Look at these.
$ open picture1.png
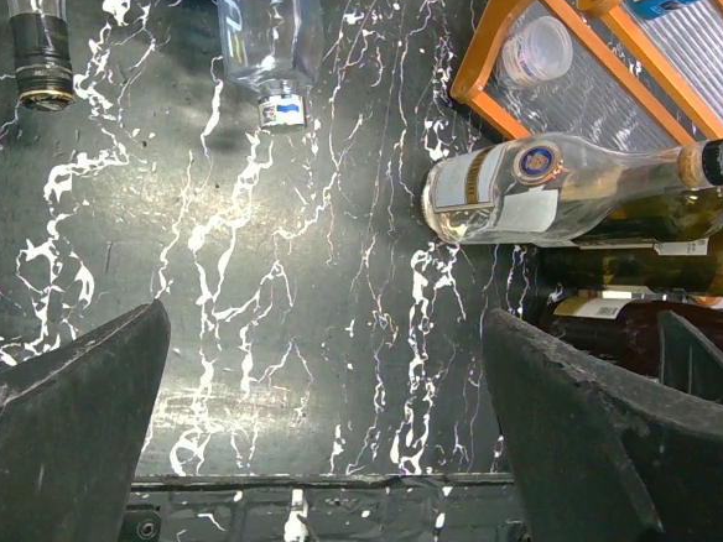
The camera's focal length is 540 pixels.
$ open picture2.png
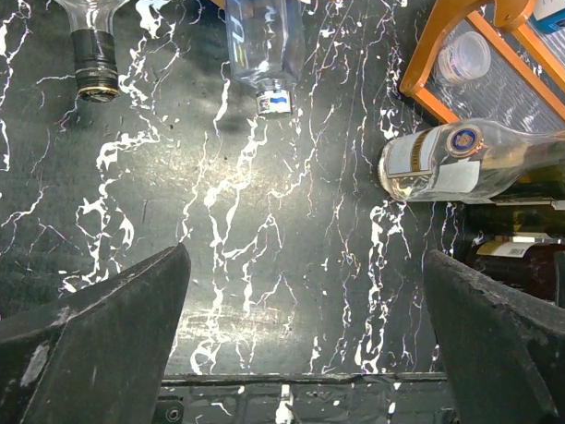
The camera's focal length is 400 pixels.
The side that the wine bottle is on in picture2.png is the right.
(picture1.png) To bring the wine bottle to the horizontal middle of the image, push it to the left.
